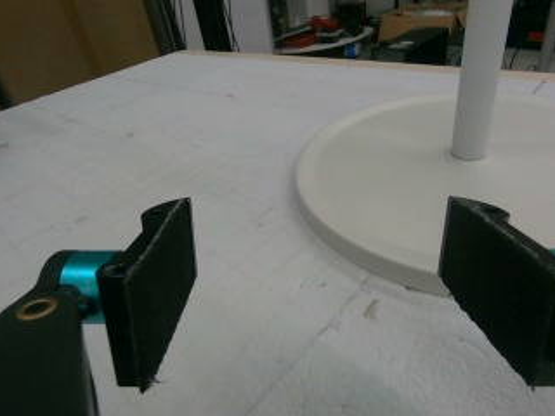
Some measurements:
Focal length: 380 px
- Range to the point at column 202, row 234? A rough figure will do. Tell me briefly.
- 22 cm, roughly.
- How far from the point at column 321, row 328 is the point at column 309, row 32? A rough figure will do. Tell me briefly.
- Best guess: 263 cm.
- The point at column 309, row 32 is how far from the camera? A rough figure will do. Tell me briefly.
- Approximately 248 cm.
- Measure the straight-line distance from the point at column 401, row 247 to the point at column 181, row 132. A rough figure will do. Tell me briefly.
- roughly 25 cm
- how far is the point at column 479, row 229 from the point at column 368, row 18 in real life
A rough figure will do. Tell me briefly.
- Straight line: 290 cm.
